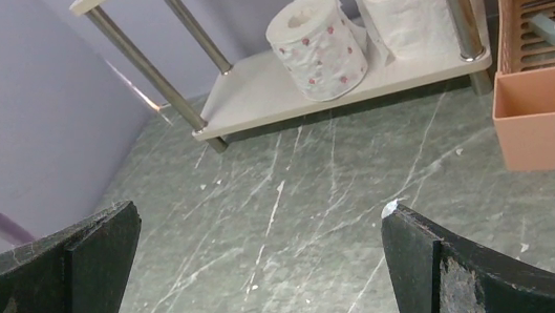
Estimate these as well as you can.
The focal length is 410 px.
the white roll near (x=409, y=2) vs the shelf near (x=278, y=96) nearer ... the white roll
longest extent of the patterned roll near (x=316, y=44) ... 15.3 cm
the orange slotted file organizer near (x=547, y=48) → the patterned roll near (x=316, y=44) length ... 30.3 cm
